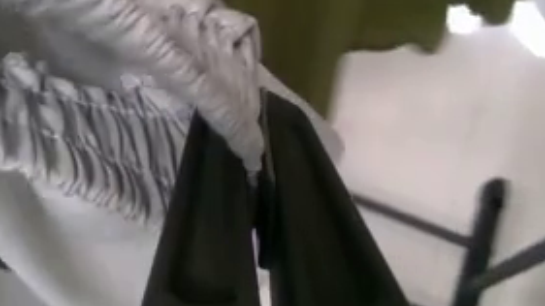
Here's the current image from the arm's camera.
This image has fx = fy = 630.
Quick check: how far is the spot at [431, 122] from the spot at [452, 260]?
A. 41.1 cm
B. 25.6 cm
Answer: B
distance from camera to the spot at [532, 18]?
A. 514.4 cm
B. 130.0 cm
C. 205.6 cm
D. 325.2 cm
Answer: B
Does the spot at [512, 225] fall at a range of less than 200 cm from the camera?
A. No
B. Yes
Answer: B
